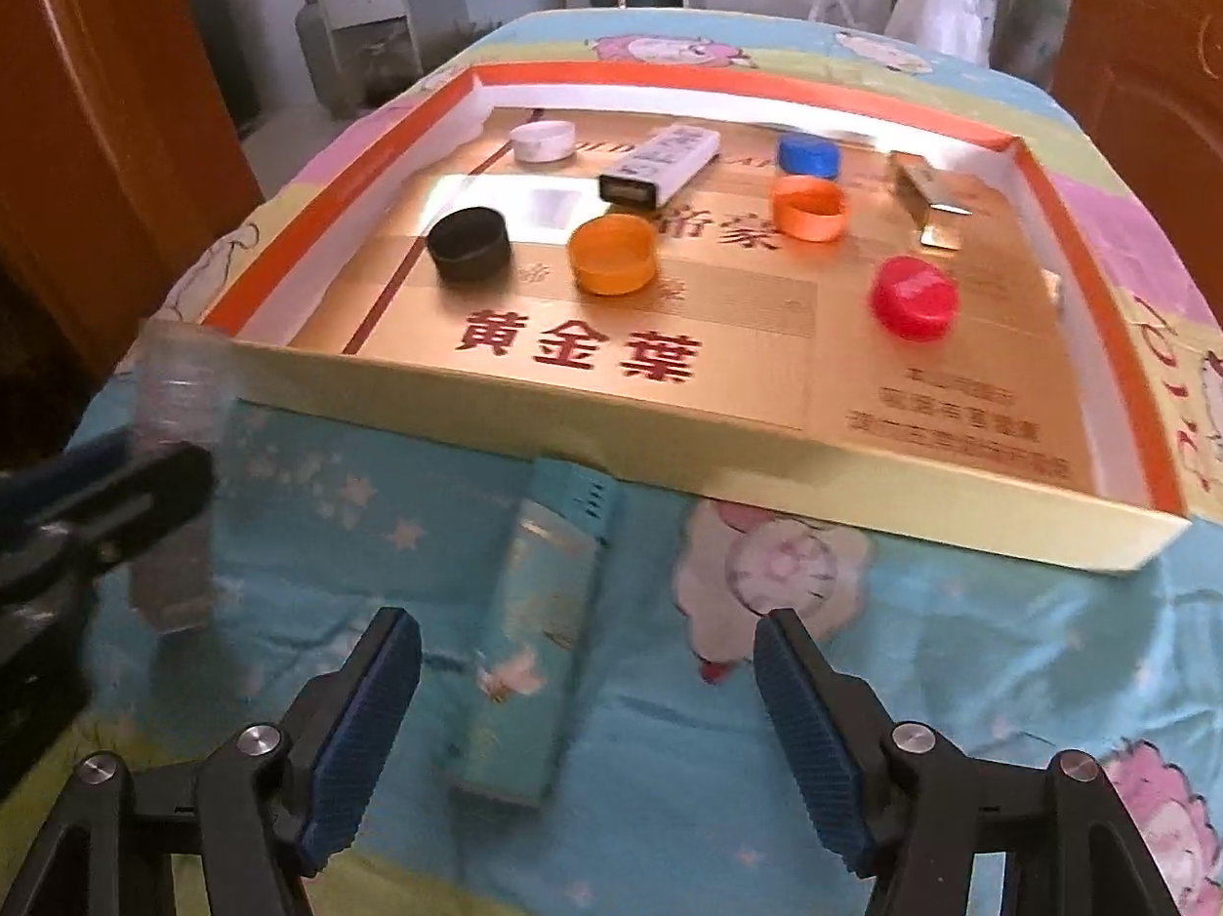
how wide the teal rectangular lighter-shaped case is, in centimetres? Round it. Digits only. 2
How far is the teal rectangular lighter-shaped case seen at (531,641) from the cartoon-print tablecloth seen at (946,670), in centimetres? Round it. Digits only. 10
How far away does the teal rectangular lighter-shaped case sit from the point where this was shot, in centimetres? Round it. Digits only. 12
